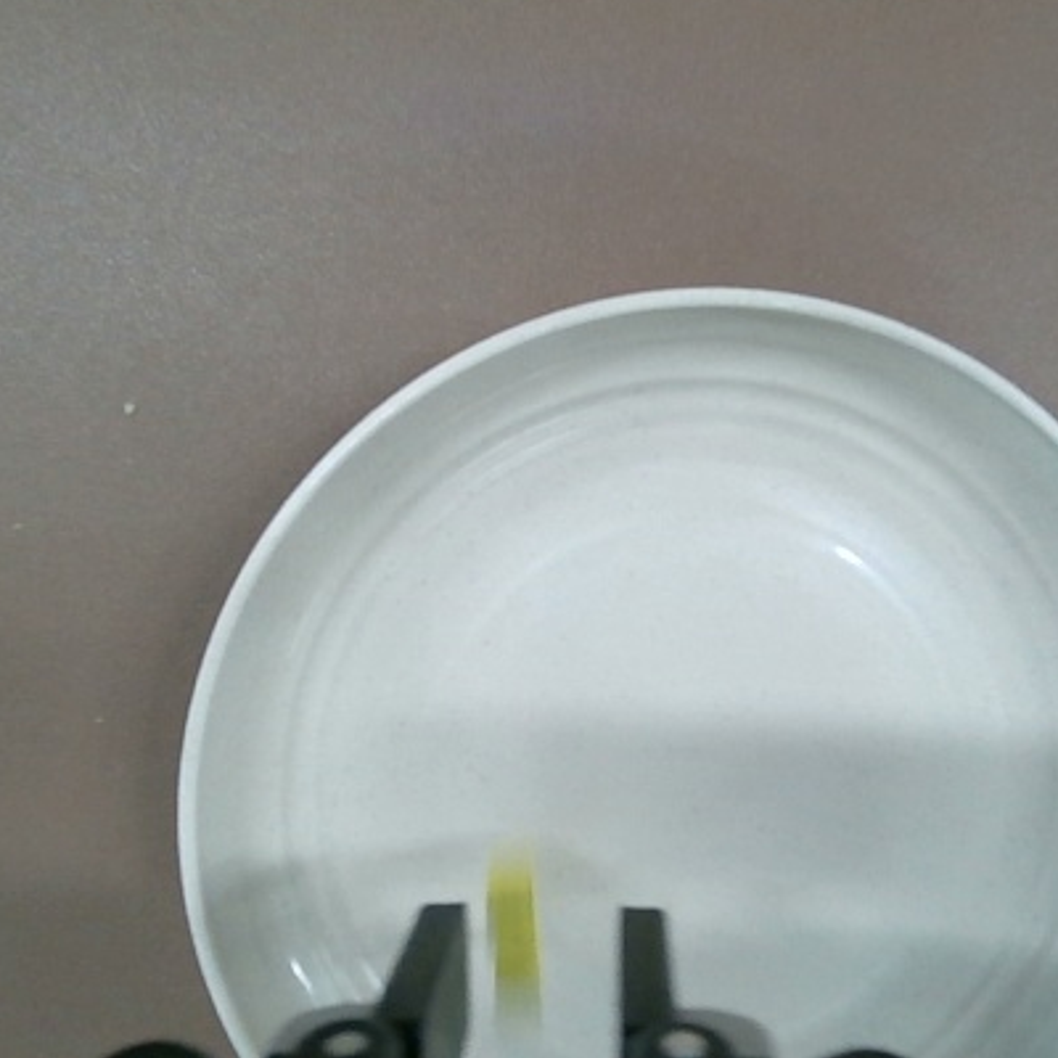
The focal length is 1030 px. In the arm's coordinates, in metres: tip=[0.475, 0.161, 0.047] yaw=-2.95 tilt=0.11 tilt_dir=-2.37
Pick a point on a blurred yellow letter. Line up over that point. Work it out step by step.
Blurred yellow letter: pixel (522, 921)
Going straight down, the gripper lands at: (540, 873)
Error right in the image ≈ -0.004 m
Error up in the image ≈ -0.009 m
Image right, in the arm's axes = (cos(yaw), sin(yaw)) = (cos(-2.95), sin(-2.95)) = (-0.982, -0.190)
Image up, in the arm's axes = (-sin(yaw), cos(yaw)) = (0.190, -0.982)
Move = error right × image right + error up × image up = -0.004 × (-0.982, -0.190) + (-0.009) × (0.190, -0.982) = (0.002, 0.010) m
New position = tip + move = (0.475, 0.161) + (0.002, 0.010) = (0.477, 0.171) m
Length of the move = √(0.002² + 0.010²) = 0.010 m
Lined up to begin with (within 0.02 m)? 0.010 < 0.02, so yes
